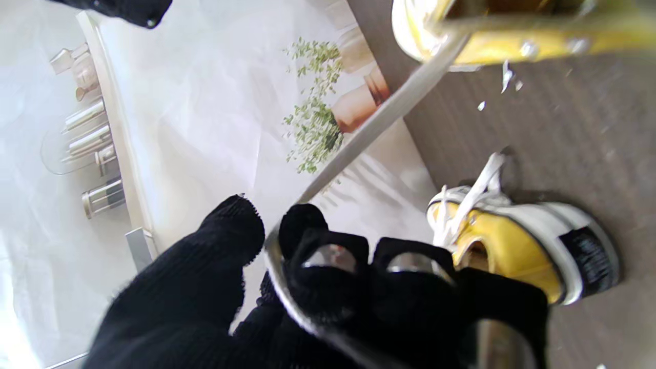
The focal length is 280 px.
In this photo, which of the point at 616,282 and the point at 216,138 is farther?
the point at 216,138

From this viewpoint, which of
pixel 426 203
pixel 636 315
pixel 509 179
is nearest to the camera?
pixel 636 315

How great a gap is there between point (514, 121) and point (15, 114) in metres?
0.927

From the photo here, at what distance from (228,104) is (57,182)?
412 millimetres

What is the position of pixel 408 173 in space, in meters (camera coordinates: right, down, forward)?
(0.154, -0.043, 0.474)

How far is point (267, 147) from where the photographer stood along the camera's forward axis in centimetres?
52.7

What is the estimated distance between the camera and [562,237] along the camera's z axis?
0.511 feet

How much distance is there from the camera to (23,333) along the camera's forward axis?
590 millimetres

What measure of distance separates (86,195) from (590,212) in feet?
2.501

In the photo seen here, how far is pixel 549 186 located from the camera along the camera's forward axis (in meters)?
0.177

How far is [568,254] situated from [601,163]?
51 millimetres

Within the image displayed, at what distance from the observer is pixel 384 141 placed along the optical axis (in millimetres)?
487

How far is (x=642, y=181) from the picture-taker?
0.118m

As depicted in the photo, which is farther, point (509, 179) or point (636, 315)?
point (509, 179)

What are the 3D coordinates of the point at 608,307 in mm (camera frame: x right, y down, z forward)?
(182, 68, 171)

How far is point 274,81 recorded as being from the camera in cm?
53.0

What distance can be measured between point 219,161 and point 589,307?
0.536 meters

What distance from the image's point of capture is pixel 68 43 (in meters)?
0.595

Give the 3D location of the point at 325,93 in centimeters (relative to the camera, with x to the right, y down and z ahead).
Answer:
(1.4, -19.4, 51.3)

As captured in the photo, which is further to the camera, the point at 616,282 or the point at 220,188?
the point at 220,188

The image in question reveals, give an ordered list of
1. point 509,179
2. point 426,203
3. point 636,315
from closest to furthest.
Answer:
point 636,315 → point 509,179 → point 426,203

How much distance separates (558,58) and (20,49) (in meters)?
0.959

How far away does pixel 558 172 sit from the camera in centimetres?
16.4
